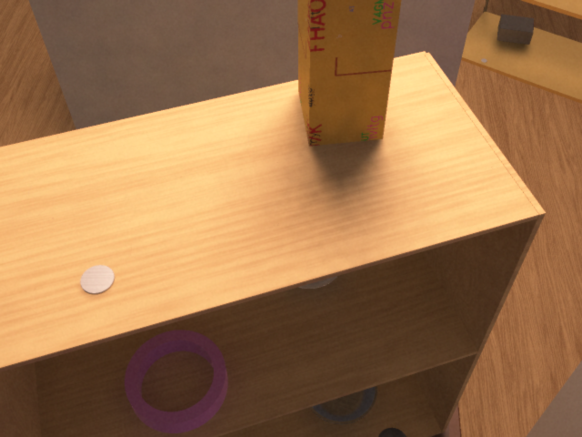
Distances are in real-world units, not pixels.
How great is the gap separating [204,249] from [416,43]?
0.677 metres

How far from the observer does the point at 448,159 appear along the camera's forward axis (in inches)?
21.62

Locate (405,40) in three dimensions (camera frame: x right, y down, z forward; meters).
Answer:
(0.179, -0.279, 1.041)

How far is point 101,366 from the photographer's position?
0.686m

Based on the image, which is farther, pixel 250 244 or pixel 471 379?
pixel 471 379

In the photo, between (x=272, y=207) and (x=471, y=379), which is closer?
(x=272, y=207)

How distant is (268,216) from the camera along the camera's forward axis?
1.689ft

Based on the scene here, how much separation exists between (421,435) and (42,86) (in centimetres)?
198.1

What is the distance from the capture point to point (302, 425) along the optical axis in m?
0.878

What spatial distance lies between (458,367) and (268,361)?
0.739 feet

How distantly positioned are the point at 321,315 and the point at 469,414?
1.028 m

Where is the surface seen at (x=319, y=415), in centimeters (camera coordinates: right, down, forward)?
(3.7, 25.4, 85.3)

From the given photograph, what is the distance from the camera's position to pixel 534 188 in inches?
80.04

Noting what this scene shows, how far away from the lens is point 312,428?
875 mm

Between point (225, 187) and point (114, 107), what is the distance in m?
0.741

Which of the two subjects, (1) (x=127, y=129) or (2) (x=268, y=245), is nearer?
(2) (x=268, y=245)

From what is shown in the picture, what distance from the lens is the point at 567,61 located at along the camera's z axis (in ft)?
7.827

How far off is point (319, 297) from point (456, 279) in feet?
0.487

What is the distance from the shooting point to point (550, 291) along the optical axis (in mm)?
1805

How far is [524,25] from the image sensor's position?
2434mm

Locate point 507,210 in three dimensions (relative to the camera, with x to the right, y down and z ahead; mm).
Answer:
(169, -6, 515)

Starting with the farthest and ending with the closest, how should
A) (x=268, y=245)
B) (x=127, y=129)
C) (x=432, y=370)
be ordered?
(x=432, y=370)
(x=127, y=129)
(x=268, y=245)

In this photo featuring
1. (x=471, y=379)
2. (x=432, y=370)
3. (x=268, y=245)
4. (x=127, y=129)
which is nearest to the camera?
(x=268, y=245)
